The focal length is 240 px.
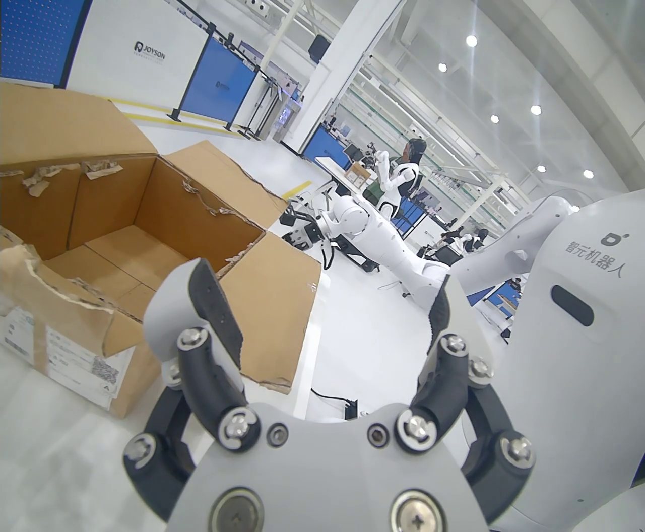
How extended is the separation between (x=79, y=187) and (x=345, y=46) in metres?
7.270

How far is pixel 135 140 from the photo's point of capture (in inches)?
15.01

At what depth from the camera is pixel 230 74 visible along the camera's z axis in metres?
3.253

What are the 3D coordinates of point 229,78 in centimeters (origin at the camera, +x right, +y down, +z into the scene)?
(-142.8, -267.5, 329.9)

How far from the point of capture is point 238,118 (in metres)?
4.203

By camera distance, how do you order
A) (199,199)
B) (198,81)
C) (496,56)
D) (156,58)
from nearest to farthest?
(199,199) → (156,58) → (198,81) → (496,56)

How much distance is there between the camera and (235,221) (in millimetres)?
454

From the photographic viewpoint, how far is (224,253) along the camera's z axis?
0.488 m

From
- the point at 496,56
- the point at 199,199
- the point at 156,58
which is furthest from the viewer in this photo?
the point at 496,56

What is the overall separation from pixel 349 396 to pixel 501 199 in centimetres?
778.4

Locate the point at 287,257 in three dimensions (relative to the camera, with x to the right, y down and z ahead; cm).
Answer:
(-7.1, -1.4, 41.3)

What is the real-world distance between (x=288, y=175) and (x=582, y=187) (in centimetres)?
796.9

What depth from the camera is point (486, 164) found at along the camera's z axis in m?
7.136

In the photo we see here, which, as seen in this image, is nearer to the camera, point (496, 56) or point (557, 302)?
point (557, 302)

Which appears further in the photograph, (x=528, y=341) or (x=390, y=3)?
(x=390, y=3)

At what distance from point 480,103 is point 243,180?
9.161 m

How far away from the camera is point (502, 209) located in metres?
6.779

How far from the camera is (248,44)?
5765mm

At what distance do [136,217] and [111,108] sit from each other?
0.634 ft

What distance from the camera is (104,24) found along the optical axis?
1563 mm

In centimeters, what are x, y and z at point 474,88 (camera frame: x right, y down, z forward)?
(427.5, -523.4, 672.0)

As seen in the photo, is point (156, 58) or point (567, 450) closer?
point (567, 450)

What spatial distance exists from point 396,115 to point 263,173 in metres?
5.766
